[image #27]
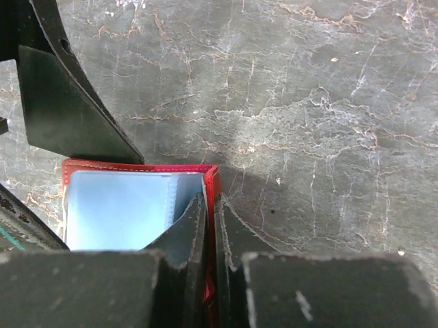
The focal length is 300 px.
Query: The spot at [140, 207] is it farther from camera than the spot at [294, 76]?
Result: no
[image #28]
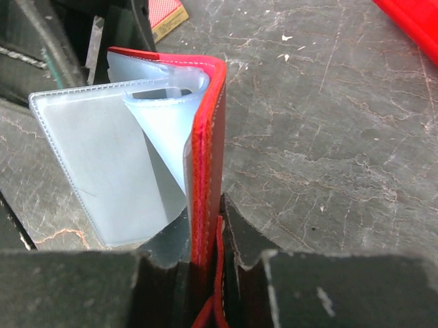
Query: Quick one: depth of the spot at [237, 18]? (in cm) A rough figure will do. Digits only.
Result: 34
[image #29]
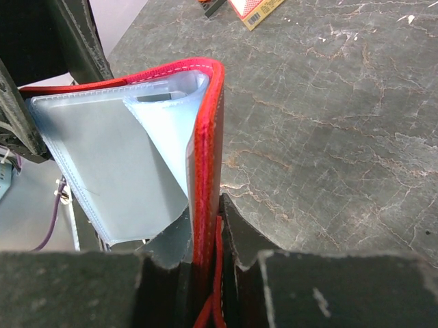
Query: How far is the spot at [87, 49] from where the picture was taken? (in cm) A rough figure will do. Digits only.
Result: 13
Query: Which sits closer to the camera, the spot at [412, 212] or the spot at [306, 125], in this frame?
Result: spot at [412, 212]
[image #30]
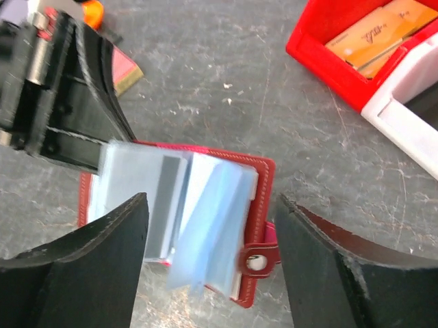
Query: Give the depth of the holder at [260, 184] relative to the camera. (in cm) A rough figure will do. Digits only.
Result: 20
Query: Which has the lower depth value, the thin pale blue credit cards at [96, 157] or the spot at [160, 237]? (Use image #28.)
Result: spot at [160, 237]
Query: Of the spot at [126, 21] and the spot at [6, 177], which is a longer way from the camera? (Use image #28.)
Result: spot at [6, 177]
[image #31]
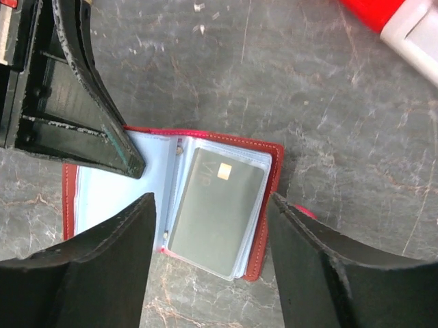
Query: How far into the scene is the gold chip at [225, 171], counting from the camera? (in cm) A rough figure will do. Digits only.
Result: 21
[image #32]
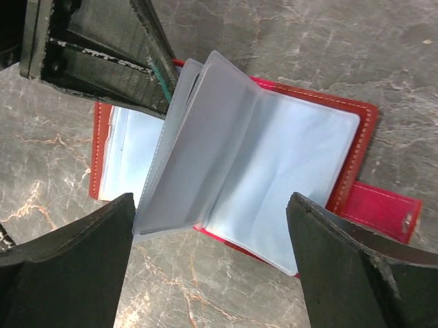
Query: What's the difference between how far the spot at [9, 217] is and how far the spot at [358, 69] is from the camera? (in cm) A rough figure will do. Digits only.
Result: 11
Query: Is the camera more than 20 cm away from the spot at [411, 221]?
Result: no
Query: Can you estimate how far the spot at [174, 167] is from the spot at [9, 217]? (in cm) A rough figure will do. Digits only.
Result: 23
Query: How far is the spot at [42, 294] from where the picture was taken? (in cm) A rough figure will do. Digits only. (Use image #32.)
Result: 7
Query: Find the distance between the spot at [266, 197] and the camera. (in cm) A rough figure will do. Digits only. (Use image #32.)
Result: 18
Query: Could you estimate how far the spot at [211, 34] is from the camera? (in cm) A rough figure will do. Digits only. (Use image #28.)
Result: 35
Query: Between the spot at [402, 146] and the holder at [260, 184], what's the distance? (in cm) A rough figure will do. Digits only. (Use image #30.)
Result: 15
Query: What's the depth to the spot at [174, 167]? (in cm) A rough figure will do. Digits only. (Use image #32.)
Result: 14
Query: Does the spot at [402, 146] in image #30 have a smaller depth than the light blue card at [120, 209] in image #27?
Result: no
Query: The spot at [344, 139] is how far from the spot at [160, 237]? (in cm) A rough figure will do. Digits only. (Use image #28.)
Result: 22
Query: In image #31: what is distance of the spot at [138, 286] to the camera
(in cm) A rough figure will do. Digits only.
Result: 11
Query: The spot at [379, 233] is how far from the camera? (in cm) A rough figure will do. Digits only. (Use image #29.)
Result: 20
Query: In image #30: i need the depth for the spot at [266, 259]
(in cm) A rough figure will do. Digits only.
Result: 19
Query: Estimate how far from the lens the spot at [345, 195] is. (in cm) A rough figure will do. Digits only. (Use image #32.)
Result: 16
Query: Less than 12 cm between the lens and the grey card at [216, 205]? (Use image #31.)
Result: no
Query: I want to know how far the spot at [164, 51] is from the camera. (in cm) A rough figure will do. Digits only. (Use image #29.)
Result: 49
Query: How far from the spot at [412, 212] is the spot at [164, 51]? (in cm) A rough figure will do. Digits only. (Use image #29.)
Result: 42
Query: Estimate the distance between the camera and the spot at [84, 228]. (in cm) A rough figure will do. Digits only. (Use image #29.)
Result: 44
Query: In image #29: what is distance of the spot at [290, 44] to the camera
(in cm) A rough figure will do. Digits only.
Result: 32
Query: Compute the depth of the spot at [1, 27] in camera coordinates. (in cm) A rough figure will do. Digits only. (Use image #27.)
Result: 14
